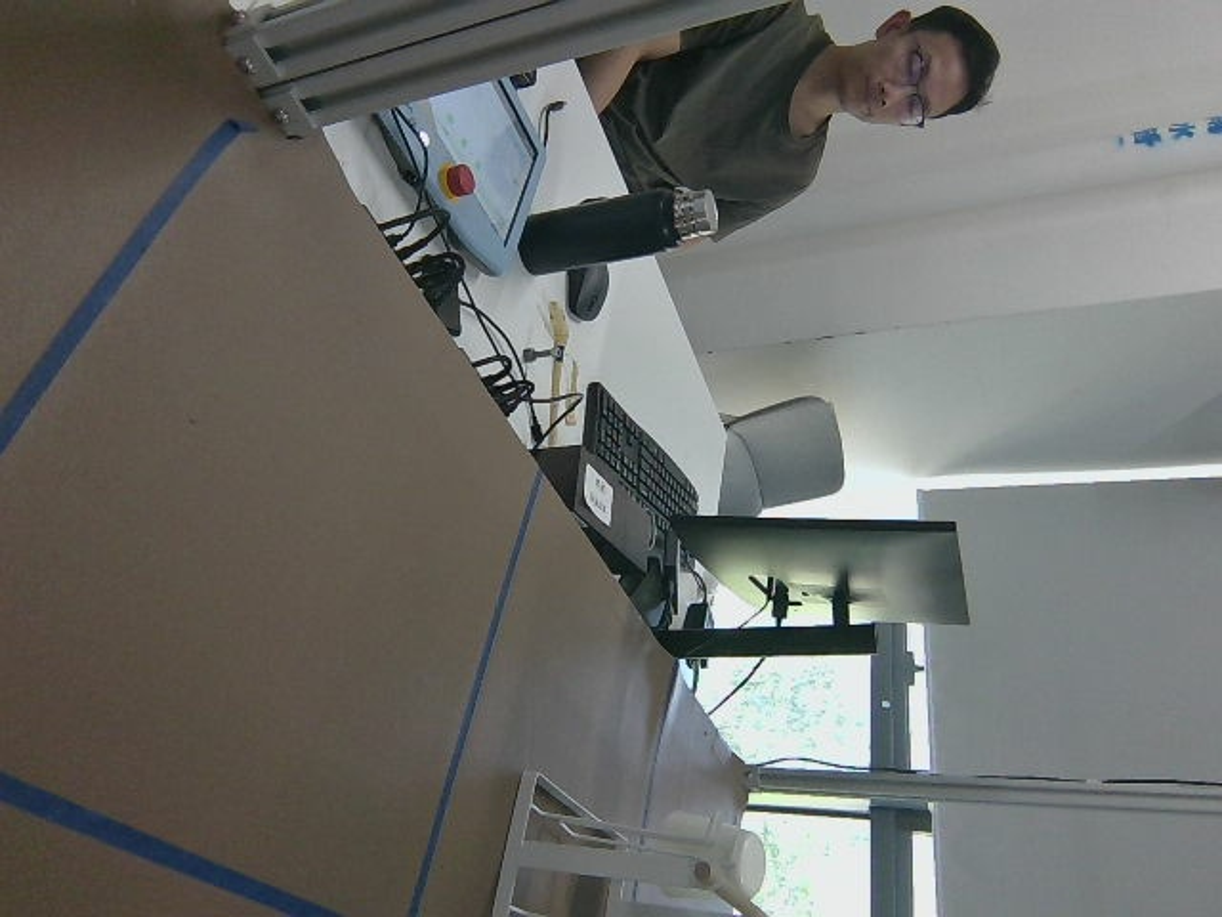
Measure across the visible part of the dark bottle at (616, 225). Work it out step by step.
Physical size ≈ 6.7 cm
Opposite edges: (611, 199), (623, 259)
Apparent size = sqrt((623 - 611)^2 + (259 - 199)^2) = 61 px
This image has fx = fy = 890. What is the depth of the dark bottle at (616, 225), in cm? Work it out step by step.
Distance = focal length * physical size / apparent size = 890 * 6.7 / 61 = 97.8 cm
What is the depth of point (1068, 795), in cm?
118.4
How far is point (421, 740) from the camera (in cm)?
61.7
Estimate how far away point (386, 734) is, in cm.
58.5
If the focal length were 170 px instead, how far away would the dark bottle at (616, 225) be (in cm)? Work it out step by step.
Distance = focal length * physical size / apparent size = 170 * 6.7 / 61 = 18.7 cm
